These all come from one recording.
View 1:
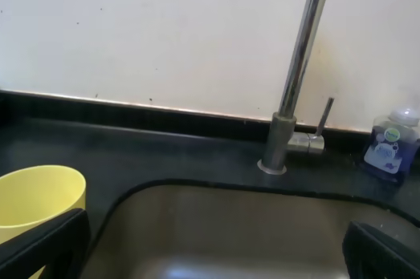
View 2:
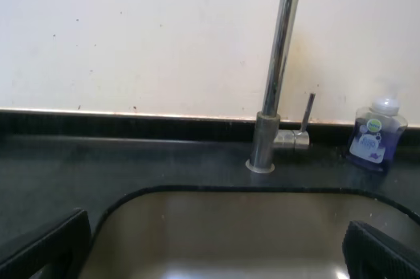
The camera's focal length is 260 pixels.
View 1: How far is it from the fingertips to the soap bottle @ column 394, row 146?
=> Something like 391 mm.
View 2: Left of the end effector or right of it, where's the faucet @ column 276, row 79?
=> Right for the faucet @ column 276, row 79.
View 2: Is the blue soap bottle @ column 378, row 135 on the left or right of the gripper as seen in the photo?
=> Going by the photo, right.
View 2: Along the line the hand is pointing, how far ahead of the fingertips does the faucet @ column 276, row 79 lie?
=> Approx. 267 mm.
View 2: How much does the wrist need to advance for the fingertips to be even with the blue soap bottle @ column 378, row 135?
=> 278 mm.
